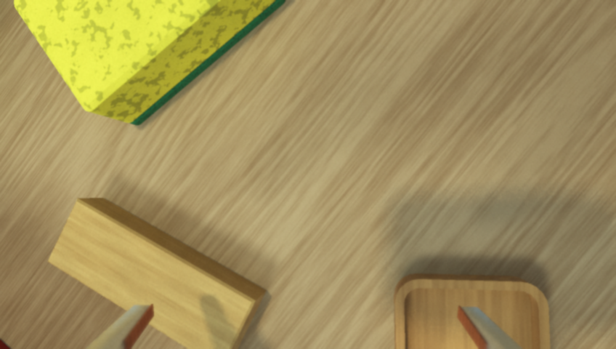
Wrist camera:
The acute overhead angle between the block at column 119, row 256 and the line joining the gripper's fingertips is 26°.
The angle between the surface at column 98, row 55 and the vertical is 90°.
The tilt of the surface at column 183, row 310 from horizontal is 0°.
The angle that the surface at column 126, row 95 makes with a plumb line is 0°.
